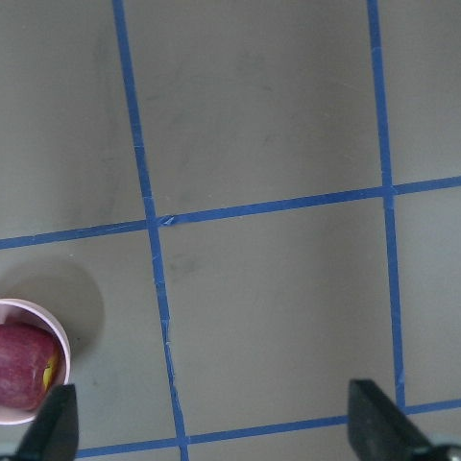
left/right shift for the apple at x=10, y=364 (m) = 0.159 left
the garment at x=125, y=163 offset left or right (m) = No garment in view.
